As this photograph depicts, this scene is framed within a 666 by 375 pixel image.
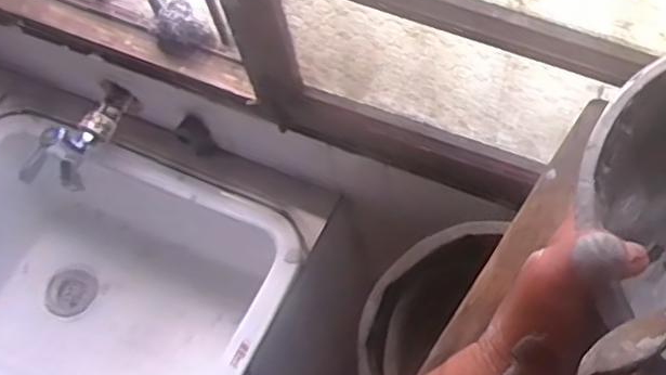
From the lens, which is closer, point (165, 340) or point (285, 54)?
point (285, 54)

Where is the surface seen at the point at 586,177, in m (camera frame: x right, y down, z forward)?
(0.125, -0.005, 0.331)

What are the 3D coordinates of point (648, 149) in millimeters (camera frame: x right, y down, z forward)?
(174, -22, 367)

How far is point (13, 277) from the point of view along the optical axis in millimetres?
1118

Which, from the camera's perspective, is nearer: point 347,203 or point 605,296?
point 605,296

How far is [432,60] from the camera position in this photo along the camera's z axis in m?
0.650

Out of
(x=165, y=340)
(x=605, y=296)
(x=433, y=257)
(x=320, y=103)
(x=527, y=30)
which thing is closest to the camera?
(x=605, y=296)

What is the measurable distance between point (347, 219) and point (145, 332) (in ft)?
1.142

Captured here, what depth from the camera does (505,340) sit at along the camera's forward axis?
31.9 cm

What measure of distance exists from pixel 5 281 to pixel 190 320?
0.269 m

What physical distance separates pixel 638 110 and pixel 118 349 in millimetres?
893

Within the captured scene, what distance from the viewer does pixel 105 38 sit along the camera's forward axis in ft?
3.110

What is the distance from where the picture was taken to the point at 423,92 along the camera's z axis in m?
0.699

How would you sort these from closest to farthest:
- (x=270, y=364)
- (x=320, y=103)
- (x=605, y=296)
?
1. (x=605, y=296)
2. (x=320, y=103)
3. (x=270, y=364)

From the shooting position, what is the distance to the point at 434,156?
0.763 metres

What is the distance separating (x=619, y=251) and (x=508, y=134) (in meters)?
0.409

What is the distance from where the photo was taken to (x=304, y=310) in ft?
3.041

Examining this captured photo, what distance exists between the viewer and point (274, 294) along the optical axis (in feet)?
2.919

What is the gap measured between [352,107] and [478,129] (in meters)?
0.145

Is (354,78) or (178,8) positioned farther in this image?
(178,8)

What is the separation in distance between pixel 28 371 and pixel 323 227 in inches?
18.14

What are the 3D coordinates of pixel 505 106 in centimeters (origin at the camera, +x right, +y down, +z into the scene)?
(16.5, -7.7, 65.7)

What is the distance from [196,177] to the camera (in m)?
0.967
